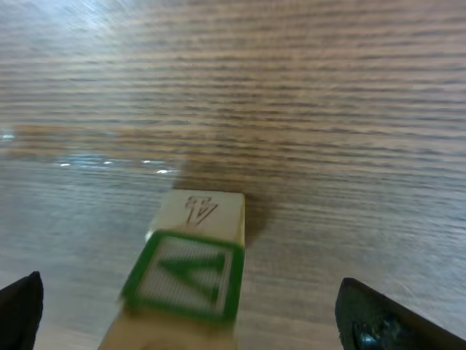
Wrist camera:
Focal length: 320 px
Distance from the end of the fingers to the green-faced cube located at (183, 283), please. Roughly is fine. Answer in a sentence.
Measured from the fingertips, the green-faced cube located at (183, 283) is 10 mm away.
